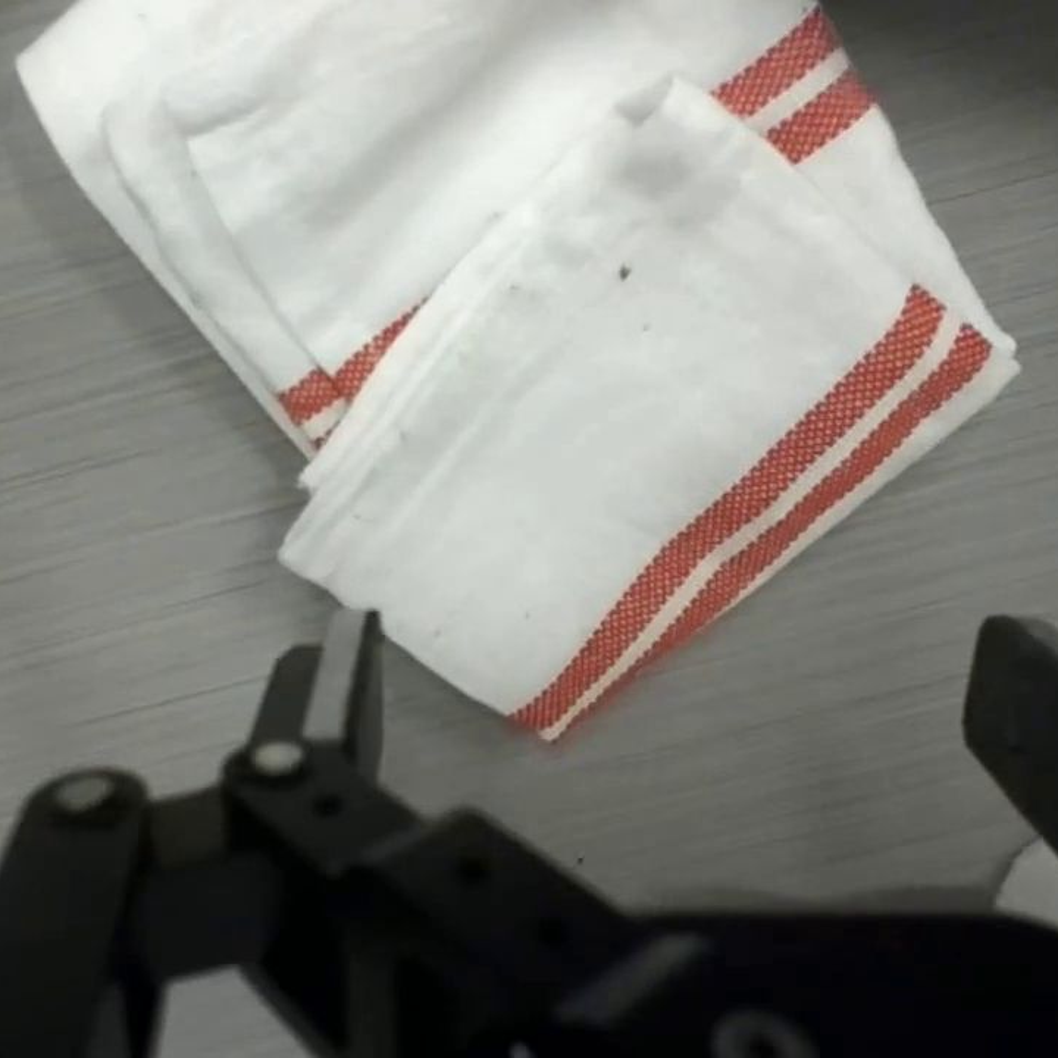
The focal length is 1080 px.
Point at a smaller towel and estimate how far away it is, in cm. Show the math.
Location: (556, 338)
Opposite edges: (258, 403), (847, 65)
Span in the image = √((847 − 258)² + (403 − 65)²) = 679 px
Actual span ≈ 15.1 cm
Distance = focal length × actual span / span in the image = 1080 × 15.1 / 679 = 24.0 cm
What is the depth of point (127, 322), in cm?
25.4
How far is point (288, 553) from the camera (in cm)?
26.1
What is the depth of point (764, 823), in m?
0.31
